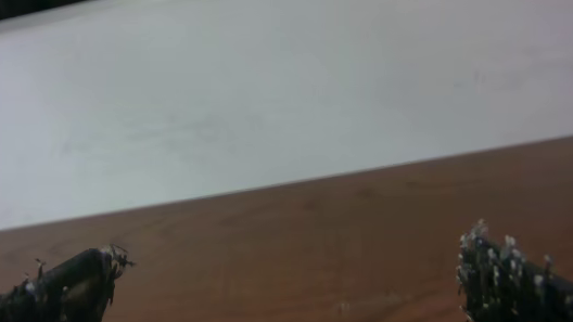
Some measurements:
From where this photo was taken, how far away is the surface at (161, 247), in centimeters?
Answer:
Looks like 53.7cm.
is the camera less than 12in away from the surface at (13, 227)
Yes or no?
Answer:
no
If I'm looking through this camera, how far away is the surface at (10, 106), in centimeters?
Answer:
That's 60.3cm.
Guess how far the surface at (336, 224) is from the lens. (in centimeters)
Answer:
Looks like 51.2cm.
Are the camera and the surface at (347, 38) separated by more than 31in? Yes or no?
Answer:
no
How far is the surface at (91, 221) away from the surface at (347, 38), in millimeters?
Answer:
The distance is about 571mm.
